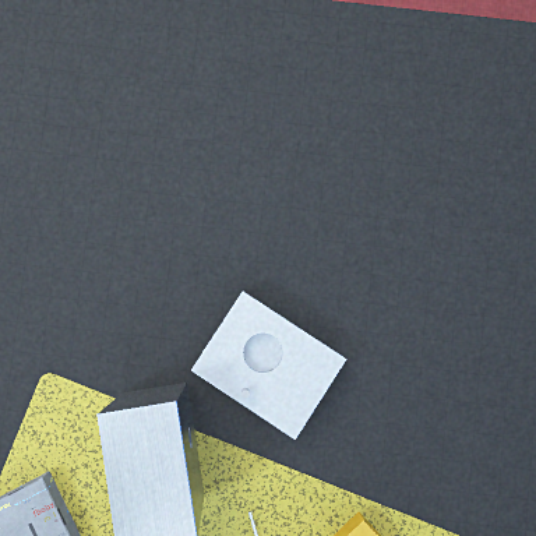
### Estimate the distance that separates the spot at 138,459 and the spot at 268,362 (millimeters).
120

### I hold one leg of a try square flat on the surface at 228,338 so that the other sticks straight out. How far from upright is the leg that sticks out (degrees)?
0

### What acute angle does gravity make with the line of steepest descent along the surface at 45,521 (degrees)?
90

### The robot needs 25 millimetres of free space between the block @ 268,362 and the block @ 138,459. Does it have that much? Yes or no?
No

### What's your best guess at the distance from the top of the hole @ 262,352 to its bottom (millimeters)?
7

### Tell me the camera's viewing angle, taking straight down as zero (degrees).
5

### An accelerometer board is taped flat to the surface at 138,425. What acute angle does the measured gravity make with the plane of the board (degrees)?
90

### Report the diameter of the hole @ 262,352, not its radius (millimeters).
30

